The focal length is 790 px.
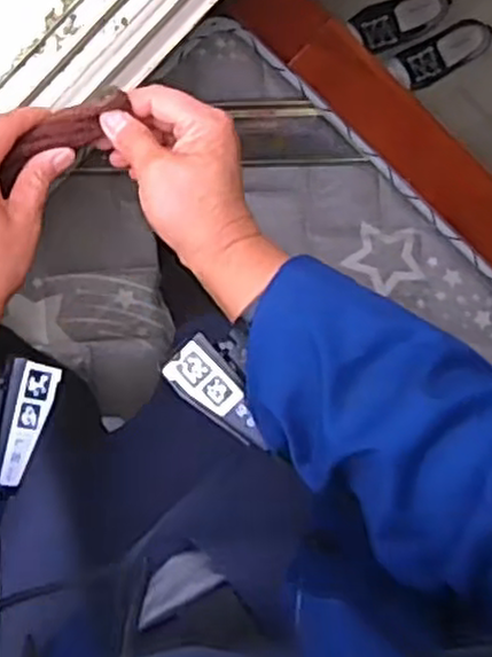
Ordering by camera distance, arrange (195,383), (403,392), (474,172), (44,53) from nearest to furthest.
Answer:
(403,392)
(195,383)
(44,53)
(474,172)

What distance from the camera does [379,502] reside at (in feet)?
1.301

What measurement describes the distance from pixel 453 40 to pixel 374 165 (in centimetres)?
55.0

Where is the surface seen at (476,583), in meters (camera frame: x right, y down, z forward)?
(0.088, 0.095, 0.366)

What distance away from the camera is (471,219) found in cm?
121.9

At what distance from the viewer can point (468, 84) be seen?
63.83 inches

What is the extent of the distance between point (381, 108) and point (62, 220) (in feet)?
1.567

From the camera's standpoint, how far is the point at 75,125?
1.416 ft

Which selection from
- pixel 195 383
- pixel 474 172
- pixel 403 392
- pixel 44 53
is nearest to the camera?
pixel 403 392

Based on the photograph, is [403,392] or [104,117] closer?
[403,392]

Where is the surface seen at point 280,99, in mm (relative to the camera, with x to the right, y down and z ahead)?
(50, -317, 1068)

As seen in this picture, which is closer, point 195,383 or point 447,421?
point 447,421

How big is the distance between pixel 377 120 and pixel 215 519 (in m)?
0.764

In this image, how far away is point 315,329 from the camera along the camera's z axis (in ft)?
1.287

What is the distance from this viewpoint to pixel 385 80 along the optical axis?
109.8 centimetres

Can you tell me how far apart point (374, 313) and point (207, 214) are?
0.096 m

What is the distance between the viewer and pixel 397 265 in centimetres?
119.0

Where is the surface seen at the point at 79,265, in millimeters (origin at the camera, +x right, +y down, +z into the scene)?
(-233, -89, 1098)

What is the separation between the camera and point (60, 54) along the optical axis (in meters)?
0.495

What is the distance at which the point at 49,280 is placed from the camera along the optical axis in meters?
1.090

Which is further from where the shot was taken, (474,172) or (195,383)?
(474,172)

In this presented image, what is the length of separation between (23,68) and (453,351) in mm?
314

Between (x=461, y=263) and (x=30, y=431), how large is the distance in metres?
0.901
